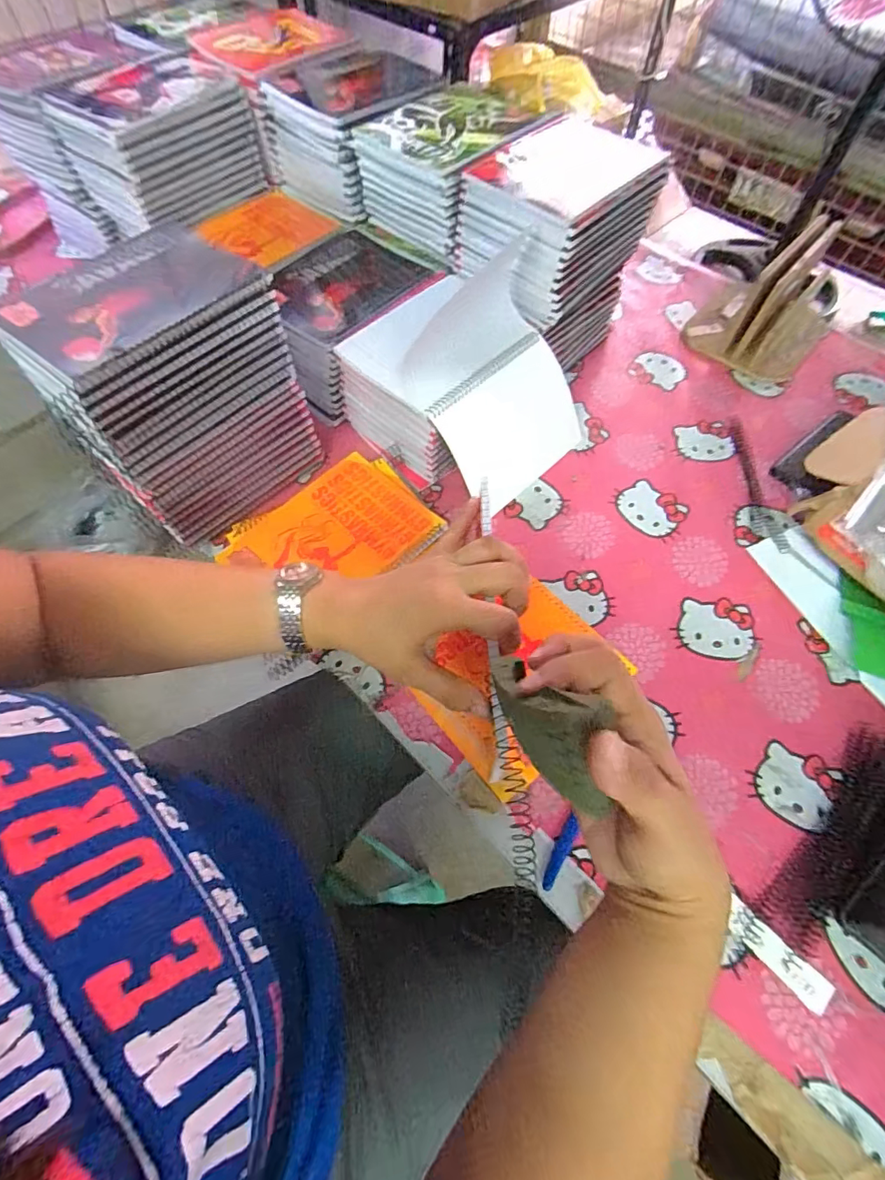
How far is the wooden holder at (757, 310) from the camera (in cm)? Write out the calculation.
Opposite edges: (841, 222), (710, 360)
Actual size ≈ 27.1 cm
Size in pixels = √((841 − 710)² + (360 − 222)²) = 190 px
Focal length ≈ 500 px
Distance = focal length × actual size ÷ size in pixels = 500 × 27.1 ÷ 190 = 71.3 cm
